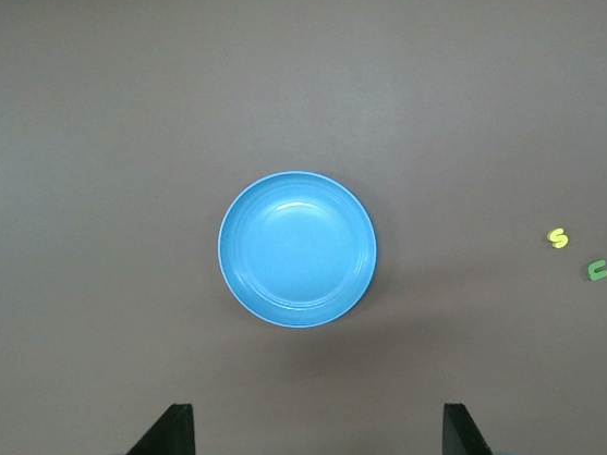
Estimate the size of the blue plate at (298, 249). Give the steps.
Physical size ≈ 19.9 cm
Edge pixels: (218, 249), (377, 249)
Apparent size = 377 - 218 = 159 px
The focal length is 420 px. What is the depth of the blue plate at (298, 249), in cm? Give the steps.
Distance from the camera = focal length × physical size / apparent size = 420 × 19.9 / 159 = 52.6 cm
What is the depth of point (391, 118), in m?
0.524
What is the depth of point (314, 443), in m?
0.591
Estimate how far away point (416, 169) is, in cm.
53.3
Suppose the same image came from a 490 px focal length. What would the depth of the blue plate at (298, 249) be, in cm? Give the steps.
Distance from the camera = focal length × physical size / apparent size = 490 × 19.9 / 159 = 61.3 cm
